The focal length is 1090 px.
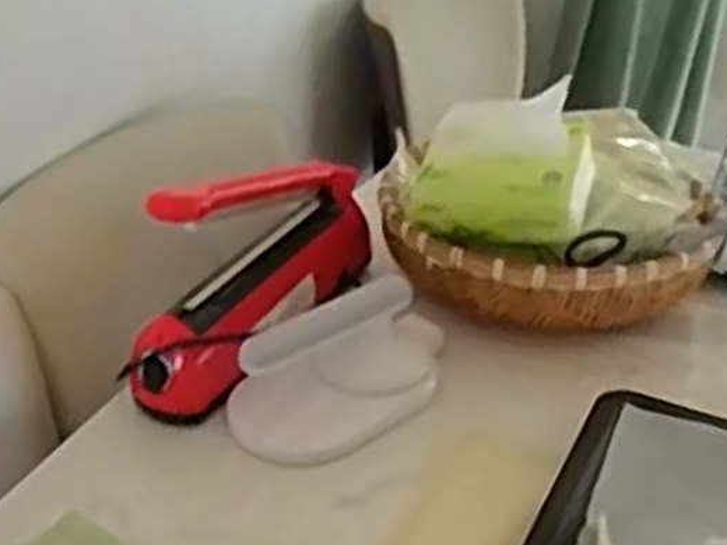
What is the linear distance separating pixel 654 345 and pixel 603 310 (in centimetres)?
7.6

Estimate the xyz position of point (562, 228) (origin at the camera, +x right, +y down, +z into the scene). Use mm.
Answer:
(160, -36, 909)

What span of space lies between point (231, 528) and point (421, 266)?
1.022 feet

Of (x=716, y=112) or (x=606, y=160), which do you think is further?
(x=716, y=112)

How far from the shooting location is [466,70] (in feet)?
5.352

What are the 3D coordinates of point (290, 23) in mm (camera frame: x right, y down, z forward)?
(-103, -344, 1497)

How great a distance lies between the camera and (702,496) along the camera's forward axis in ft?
2.613

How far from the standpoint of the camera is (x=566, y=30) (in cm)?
197.6

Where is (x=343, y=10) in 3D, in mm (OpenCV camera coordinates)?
(-31, -375, 1563)

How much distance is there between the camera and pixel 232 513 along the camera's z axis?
771 millimetres

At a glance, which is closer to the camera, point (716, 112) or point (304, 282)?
point (304, 282)

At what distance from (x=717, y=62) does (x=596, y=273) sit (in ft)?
3.874

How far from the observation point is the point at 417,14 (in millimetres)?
1598

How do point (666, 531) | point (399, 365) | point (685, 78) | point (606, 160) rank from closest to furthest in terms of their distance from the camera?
1. point (666, 531)
2. point (399, 365)
3. point (606, 160)
4. point (685, 78)

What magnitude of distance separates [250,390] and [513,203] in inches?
10.36

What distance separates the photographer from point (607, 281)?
0.910m

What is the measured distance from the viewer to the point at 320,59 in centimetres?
155.6

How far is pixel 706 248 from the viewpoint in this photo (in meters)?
0.952

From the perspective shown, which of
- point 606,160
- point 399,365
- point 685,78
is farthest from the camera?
point 685,78

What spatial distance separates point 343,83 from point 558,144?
0.726m

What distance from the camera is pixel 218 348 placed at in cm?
87.7

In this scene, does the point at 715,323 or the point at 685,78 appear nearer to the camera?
the point at 715,323

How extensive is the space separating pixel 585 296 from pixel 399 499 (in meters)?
0.238
